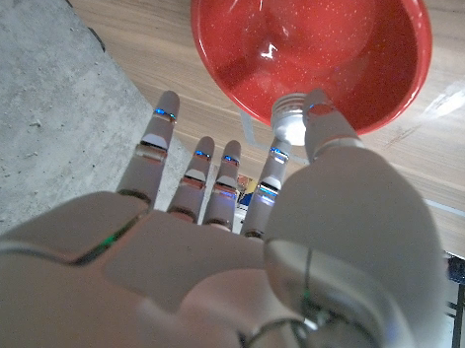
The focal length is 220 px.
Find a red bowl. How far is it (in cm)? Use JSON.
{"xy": [380, 52], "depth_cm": 16.6}
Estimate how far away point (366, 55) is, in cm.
17.9
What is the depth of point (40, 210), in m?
0.321
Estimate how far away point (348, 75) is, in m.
0.196
